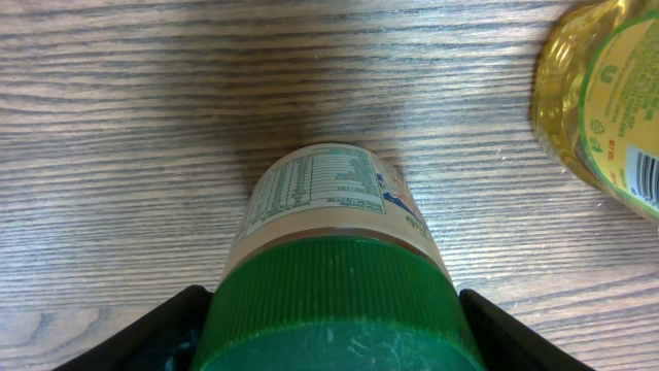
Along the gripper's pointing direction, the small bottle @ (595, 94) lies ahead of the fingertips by 1 inch.
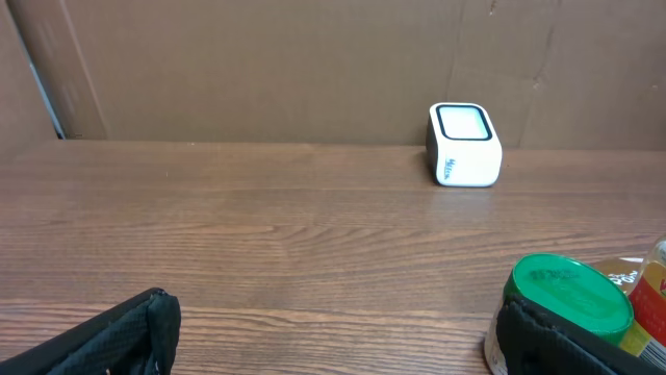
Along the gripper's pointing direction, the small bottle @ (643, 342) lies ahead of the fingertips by 3 inches.
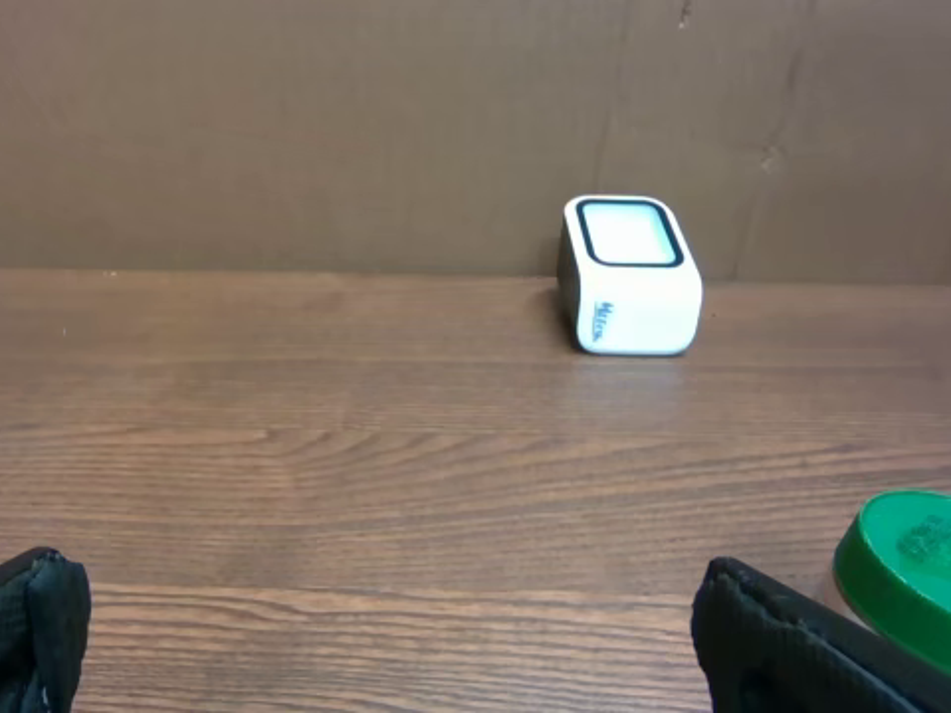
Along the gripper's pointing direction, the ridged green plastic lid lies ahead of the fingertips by 4 inches.
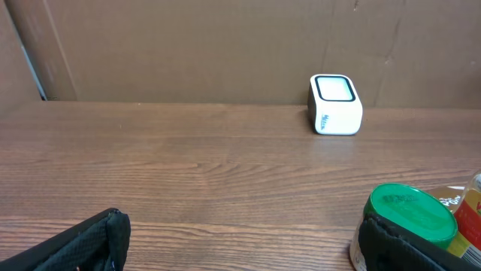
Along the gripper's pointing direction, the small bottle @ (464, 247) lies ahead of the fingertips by 3 inches.
